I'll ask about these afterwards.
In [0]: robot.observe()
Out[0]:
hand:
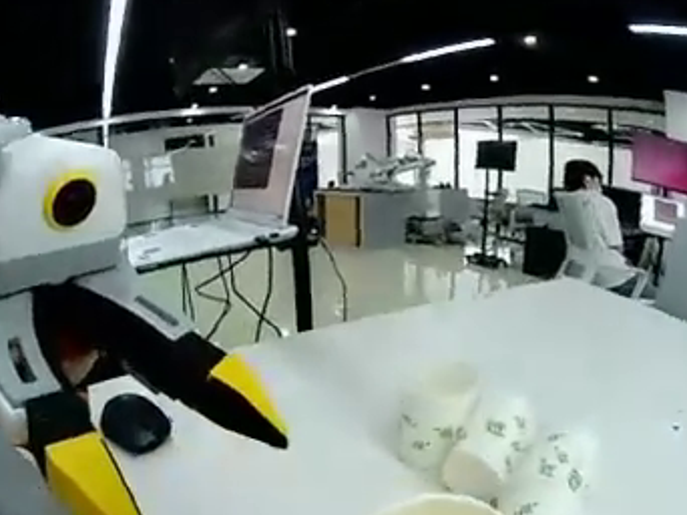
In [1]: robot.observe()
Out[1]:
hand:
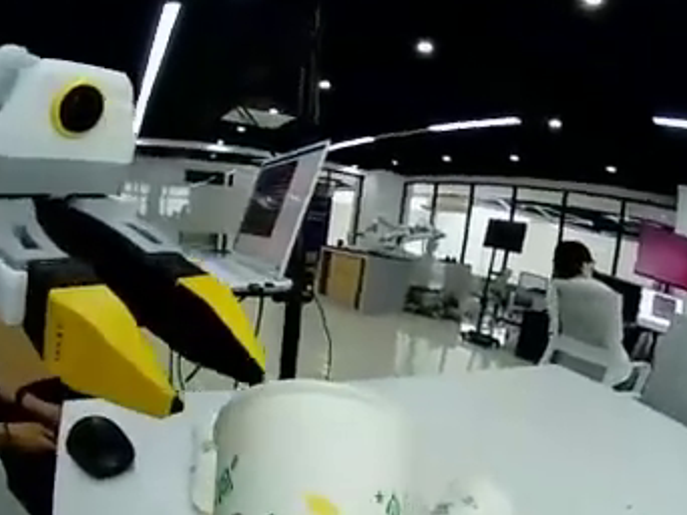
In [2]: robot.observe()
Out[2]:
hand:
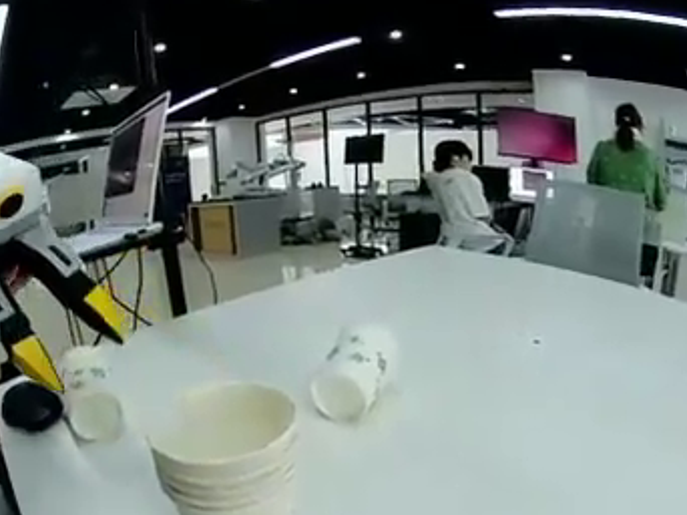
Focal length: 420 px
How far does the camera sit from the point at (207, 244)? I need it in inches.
approximately 201.2 in

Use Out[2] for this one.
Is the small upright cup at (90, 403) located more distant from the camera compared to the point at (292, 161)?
no

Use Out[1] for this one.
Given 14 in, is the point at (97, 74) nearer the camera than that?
yes

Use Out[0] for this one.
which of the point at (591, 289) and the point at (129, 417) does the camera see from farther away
the point at (591, 289)

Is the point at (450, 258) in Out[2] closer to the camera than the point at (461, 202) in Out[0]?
yes

